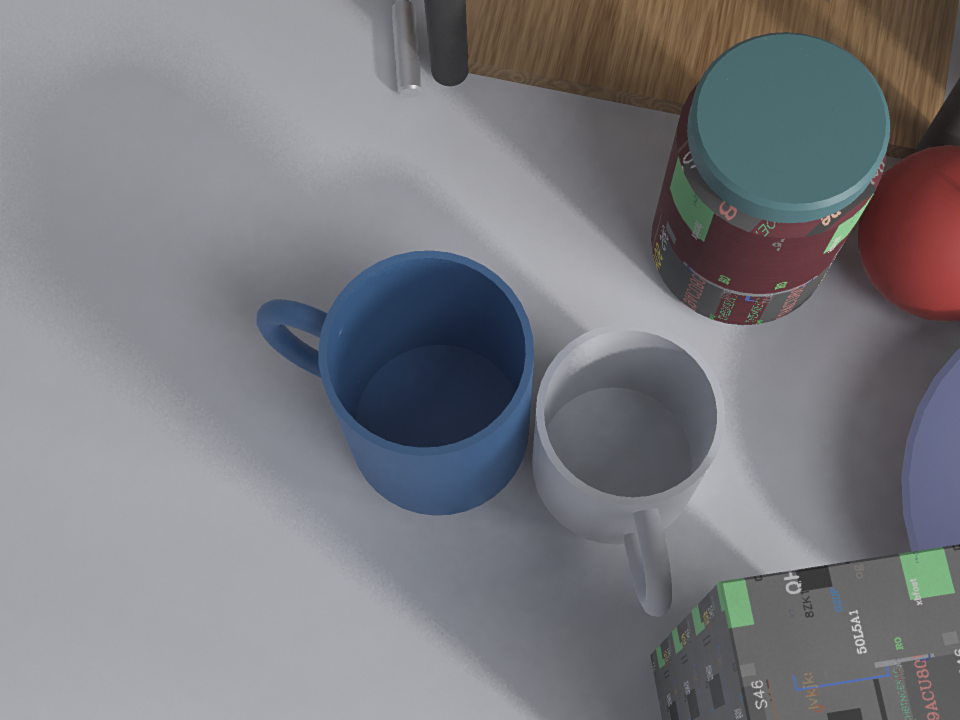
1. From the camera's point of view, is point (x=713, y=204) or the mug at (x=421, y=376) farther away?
The mug at (x=421, y=376)
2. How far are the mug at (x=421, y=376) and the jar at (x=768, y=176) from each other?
0.18 m
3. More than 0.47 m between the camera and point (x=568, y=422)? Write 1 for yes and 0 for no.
1
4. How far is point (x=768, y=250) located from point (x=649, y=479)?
0.12 m
